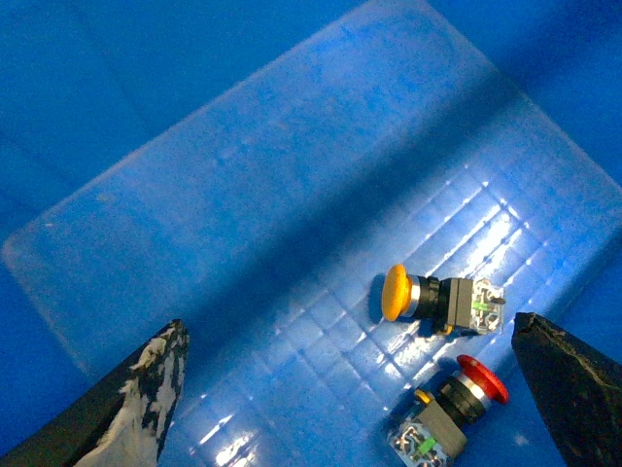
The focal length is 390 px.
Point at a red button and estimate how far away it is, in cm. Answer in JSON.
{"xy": [476, 380], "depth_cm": 23.9}
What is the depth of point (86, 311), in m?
0.26
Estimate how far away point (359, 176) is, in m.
0.30
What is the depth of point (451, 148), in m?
0.32
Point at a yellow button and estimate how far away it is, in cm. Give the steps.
Location: (403, 294)
Endpoints: (395, 320), (399, 265)
Size in the image = √((399 − 395)² + (320 − 265)²) = 55 px
Physical size ≈ 3.6 cm
Depth = focal length × physical size / size in the image = 390 × 3.6 / 55 = 25.5 cm
